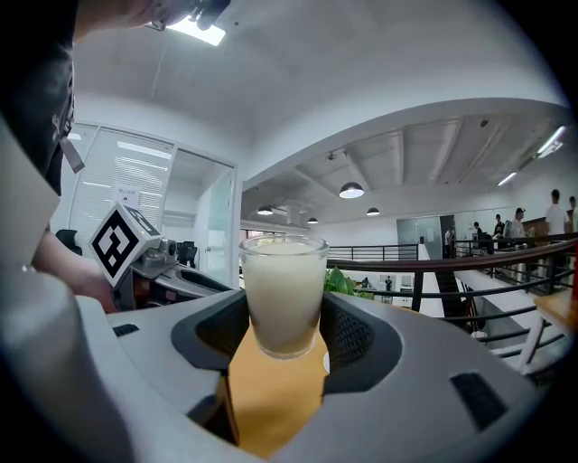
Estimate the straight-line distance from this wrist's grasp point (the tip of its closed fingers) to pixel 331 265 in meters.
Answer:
1.085

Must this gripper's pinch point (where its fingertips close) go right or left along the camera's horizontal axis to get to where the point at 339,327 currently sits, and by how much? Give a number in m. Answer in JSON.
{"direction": "right", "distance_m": 0.036}

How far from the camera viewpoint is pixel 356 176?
429.4 centimetres

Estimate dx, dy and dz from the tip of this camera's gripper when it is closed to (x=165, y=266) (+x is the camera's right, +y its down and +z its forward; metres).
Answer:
(-0.161, 0.000, 0.041)

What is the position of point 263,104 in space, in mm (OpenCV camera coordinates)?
(-423, -2202, 1914)

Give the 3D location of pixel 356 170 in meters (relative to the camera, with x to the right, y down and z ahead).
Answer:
(2.201, -1.831, 3.870)

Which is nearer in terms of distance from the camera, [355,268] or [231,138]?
[355,268]

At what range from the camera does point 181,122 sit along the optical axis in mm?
1346

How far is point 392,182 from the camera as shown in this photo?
14.897ft

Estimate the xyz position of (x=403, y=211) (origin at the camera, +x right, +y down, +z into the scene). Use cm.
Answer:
(469.6, -68.2, 450.3)

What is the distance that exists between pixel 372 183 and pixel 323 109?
477.6 cm

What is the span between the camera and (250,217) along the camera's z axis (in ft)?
17.679

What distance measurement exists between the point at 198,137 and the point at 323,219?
5987 millimetres

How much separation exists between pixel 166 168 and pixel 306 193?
4.944 metres

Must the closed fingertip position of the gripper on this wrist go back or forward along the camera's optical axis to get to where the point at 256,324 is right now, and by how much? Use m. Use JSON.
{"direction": "back", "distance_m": 0.030}

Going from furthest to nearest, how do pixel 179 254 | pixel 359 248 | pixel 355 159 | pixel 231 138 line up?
pixel 359 248, pixel 355 159, pixel 179 254, pixel 231 138

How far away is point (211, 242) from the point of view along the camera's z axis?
2.313m

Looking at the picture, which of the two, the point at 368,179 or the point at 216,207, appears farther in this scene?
the point at 368,179

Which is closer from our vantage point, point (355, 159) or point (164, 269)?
point (164, 269)

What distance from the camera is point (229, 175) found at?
207.9 centimetres

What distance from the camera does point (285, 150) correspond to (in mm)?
1559

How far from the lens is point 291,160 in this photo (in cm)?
156.7

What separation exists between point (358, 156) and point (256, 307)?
15.433 ft

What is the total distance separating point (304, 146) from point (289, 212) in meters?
4.149

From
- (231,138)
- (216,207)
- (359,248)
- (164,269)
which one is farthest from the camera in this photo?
(359,248)

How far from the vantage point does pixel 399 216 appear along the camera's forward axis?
4.557 m

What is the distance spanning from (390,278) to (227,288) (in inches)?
251.77
